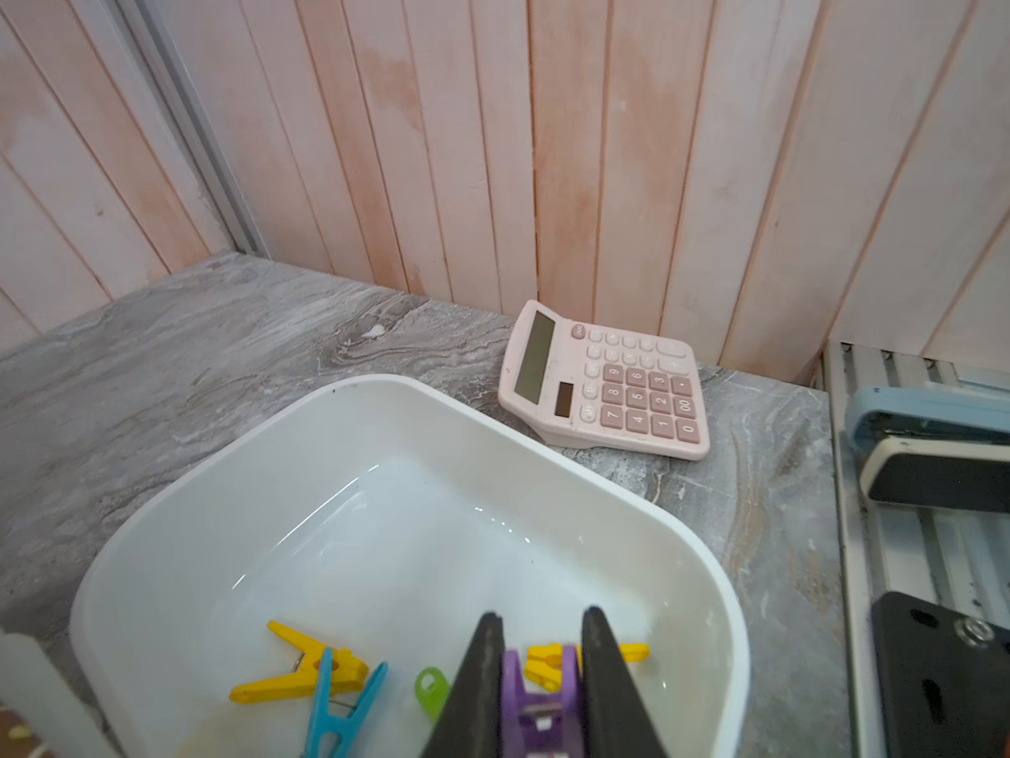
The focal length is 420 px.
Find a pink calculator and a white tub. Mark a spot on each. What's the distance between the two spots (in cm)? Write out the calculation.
Pink calculator: pixel (607, 387), depth: about 30.6 cm
White tub: pixel (543, 452), depth: about 20.6 cm
Difference across the image: about 5.4 cm
Depth difference = 30.6 - 20.6 = 10.0 cm
Total distance = sqrt(difference across the image^2 + depth difference^2) = sqrt(5.4^2 + 10.0^2) = 11.4 cm
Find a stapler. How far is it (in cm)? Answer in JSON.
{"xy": [1002, 460], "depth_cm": 22.7}
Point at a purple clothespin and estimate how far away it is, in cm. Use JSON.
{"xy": [542, 702], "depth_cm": 8.3}
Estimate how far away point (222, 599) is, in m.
0.206
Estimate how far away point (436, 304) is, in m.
0.435
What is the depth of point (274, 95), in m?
0.455
